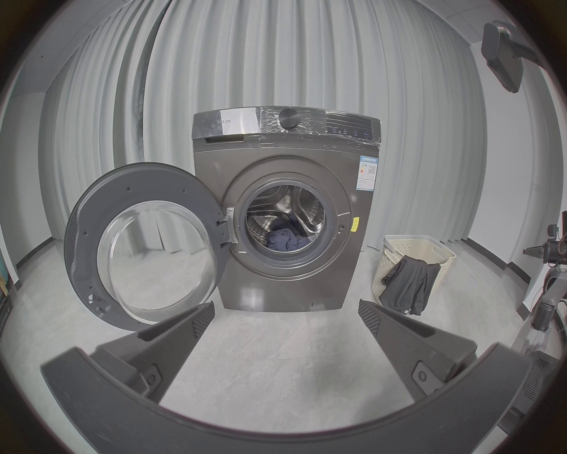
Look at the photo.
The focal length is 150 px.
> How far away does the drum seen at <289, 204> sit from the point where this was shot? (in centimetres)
approximately 78.4 cm
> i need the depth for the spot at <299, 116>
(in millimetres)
approximately 362 mm
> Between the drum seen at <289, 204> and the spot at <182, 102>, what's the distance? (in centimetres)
approximately 98.8 cm
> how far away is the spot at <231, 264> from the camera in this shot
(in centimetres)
approximately 56.8 cm
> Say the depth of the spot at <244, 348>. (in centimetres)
approximately 51.6 cm
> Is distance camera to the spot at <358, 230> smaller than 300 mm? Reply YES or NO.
NO
